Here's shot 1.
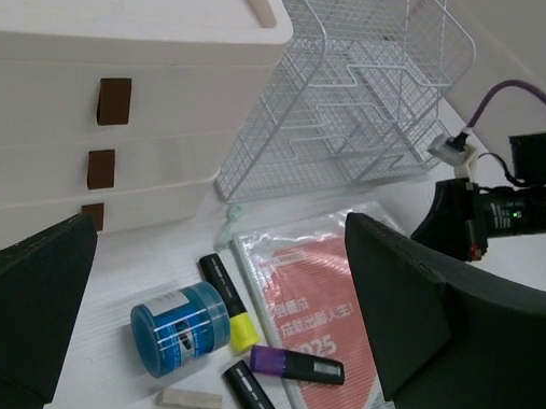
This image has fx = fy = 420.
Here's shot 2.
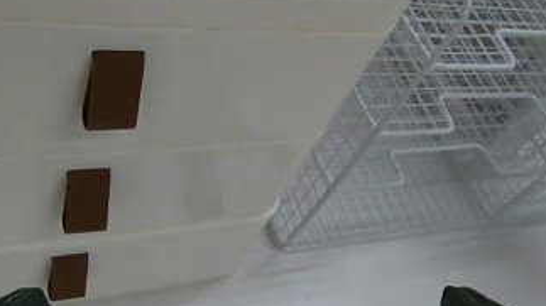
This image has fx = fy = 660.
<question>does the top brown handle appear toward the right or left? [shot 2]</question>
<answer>Left</answer>
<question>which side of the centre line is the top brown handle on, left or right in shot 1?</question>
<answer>Left</answer>
